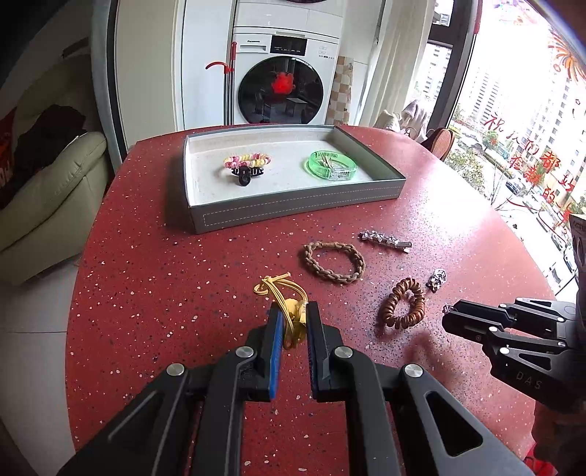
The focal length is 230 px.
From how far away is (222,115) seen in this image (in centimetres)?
107.2

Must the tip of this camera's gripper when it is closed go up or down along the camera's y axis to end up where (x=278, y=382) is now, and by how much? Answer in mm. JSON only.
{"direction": "down", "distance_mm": 59}

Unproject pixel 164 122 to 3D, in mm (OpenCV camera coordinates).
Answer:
(-562, -549, 733)

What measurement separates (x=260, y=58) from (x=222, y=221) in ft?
3.786

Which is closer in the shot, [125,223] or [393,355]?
[393,355]

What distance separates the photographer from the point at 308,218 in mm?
256

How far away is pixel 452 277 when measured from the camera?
0.226 meters

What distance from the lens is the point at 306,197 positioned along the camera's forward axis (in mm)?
243

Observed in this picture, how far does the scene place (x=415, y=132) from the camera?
83.6 centimetres

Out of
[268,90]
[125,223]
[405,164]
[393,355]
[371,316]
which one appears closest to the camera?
[393,355]

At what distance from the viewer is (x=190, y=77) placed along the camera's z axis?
828 millimetres

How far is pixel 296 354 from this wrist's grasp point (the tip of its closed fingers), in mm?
50

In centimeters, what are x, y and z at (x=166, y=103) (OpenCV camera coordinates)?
(-53.6, -61.0, 67.3)

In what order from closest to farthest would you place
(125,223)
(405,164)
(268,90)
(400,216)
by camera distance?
1. (125,223)
2. (400,216)
3. (405,164)
4. (268,90)

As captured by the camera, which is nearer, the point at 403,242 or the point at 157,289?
the point at 157,289

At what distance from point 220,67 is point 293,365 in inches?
51.57

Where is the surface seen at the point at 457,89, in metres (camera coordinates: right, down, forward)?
(0.889, -0.881, 0.750)

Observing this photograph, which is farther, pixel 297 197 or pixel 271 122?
pixel 271 122

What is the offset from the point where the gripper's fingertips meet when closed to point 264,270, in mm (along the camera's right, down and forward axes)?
(-28, -17, 72)

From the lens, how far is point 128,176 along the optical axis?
28.5 centimetres

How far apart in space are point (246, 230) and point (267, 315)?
0.097m

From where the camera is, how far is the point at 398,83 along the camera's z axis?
888 mm

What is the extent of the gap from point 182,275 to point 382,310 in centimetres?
18.4

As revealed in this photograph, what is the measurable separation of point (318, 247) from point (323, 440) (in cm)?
17.3

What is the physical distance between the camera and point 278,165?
0.322 metres

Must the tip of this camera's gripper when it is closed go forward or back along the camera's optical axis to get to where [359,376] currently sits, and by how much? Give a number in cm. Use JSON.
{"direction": "back", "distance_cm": 6.6}

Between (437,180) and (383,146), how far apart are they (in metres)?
0.154
